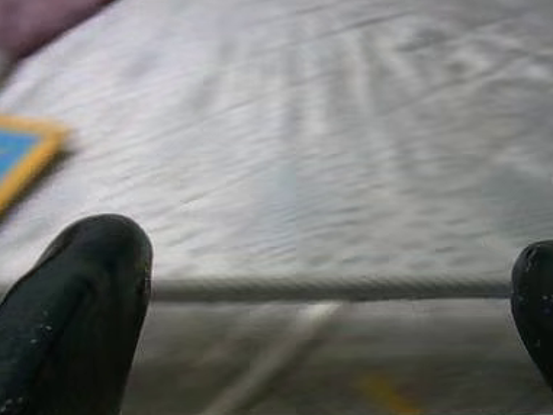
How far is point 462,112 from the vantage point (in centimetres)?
48.4

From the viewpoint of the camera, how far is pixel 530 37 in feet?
2.248

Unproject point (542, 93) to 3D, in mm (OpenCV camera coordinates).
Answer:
(238, -102, 522)

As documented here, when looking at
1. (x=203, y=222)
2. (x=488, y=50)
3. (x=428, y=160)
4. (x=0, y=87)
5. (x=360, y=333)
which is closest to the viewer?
(x=360, y=333)

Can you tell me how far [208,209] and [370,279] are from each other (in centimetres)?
11.2

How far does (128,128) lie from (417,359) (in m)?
0.284

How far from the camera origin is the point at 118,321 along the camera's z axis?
0.085 metres

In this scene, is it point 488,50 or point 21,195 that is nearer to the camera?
point 21,195

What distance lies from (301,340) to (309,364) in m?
0.013

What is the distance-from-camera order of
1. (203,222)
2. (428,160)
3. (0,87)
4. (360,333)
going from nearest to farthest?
(360,333), (203,222), (428,160), (0,87)

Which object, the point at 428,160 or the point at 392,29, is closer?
the point at 428,160

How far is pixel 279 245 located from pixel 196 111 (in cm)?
20.2

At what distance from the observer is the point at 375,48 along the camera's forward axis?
0.638 metres

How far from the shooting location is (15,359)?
0.200 feet

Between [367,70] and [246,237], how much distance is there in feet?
1.010

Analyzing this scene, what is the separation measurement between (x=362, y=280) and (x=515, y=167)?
17.3cm

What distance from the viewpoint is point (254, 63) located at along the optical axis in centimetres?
59.3

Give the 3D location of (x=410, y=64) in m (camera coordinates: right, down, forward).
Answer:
(0.134, -0.143, 0.589)

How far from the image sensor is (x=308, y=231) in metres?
0.333

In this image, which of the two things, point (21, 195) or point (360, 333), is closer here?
point (360, 333)

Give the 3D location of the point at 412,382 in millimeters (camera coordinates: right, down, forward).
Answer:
(67, 86, 287)

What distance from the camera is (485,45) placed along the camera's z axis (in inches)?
25.67

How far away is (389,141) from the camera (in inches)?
17.09
